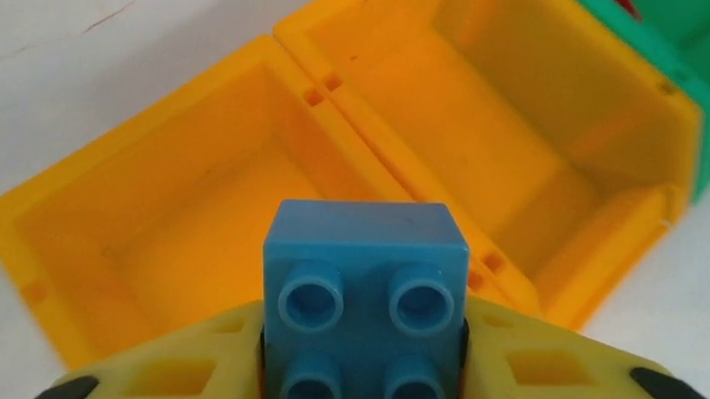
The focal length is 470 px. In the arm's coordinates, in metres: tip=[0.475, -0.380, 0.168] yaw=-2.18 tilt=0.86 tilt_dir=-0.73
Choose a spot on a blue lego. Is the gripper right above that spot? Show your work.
Blue lego: at (366, 280)
Going straight down, the gripper lands at: (362, 323)
Offset right in the image ≈ -0.002 m
Offset up in the image ≈ 0.005 m
Image right, in the arm's axes = (cos(yaw), sin(yaw)) = (cos(-2.18), sin(-2.18)) = (-0.572, -0.820)
Image up, in the arm's axes = (-sin(yaw), cos(yaw)) = (0.820, -0.572)
Move = offset right × image right + offset up × image up = -0.002 × (-0.572, -0.820) + 0.005 × (0.820, -0.572) = (0.005, -0.001) m
New position = tip + move = (0.475, -0.380) + (0.005, -0.001) = (0.480, -0.381) m
Distance to move = √(0.005² + (-0.001)²) = 0.005 m
Lined up (within 0.02 m)? 0.005 < 0.02, so yes
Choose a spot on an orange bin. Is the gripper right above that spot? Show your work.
Orange bin: at (492, 95)
Going straight down, the gripper lands at: (362, 323)
Offset right in the image ≈ 0.098 m
Offset up in the image ≈ 0.133 m
Image right, in the arm's axes = (cos(yaw), sin(yaw)) = (cos(-2.18), sin(-2.18)) = (-0.572, -0.820)
Image up, in the arm's axes = (-sin(yaw), cos(yaw)) = (0.820, -0.572)
Move = offset right × image right + offset up × image up = 0.098 × (-0.572, -0.820) + 0.133 × (0.820, -0.572) = (0.053, -0.156) m
New position = tip + move = (0.475, -0.380) + (0.053, -0.156) = (0.528, -0.536) m
Distance to move = √(0.053² + (-0.156)²) = 0.165 m
Lined up (within 0.02 m)? 0.165 ≥ 0.02, so no
